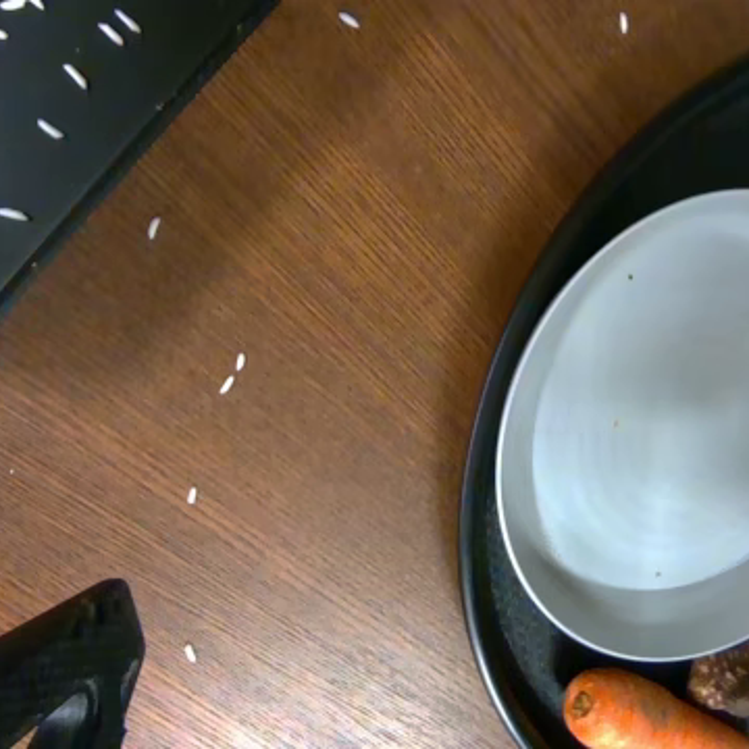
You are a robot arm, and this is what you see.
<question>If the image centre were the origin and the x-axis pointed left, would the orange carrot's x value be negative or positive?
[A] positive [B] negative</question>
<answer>B</answer>
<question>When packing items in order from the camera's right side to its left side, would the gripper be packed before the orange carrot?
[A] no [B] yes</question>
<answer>A</answer>
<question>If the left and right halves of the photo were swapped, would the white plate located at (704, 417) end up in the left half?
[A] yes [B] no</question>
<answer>A</answer>
